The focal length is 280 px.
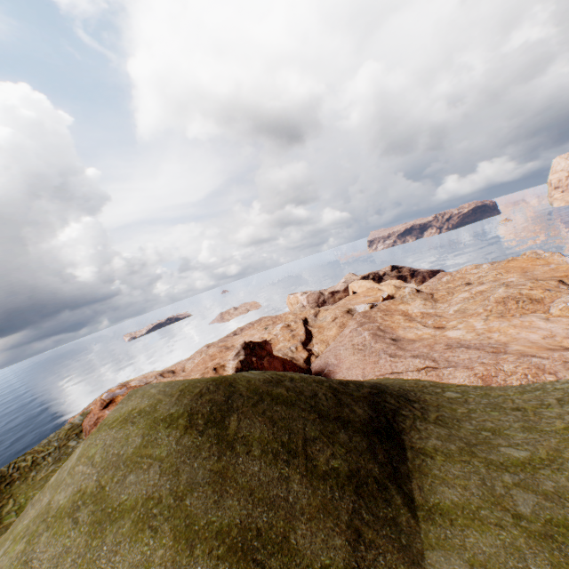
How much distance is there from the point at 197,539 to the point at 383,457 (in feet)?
23.5

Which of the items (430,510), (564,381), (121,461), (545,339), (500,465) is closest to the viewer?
(430,510)

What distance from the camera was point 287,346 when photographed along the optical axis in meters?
51.1

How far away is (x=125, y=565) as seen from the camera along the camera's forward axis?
756 cm

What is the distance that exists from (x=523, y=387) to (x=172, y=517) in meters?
23.3

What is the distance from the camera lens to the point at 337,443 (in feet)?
37.1

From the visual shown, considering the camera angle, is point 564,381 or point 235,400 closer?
point 235,400

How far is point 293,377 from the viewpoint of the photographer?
1650 centimetres

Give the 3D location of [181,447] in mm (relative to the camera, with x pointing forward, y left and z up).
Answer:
(10148, 3663, -5819)

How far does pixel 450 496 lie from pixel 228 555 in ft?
24.4

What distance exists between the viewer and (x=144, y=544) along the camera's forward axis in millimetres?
7824

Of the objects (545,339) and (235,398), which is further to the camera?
(545,339)

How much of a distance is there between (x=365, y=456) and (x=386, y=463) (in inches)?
31.8

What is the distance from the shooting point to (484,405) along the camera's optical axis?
1761cm

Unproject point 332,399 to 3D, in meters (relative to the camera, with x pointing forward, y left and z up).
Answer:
(14.42, -2.46, -5.84)

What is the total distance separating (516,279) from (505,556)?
46.0 meters

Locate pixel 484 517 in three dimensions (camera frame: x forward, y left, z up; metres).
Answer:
(8.82, -6.19, -7.24)

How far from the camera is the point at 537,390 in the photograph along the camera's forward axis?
18812mm

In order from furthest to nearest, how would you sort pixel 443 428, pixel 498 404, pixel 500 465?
pixel 498 404 > pixel 443 428 > pixel 500 465

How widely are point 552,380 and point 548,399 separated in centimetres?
395

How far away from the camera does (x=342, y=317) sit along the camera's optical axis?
5238cm

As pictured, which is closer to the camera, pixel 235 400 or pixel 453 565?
pixel 453 565

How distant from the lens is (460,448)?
12.4 m
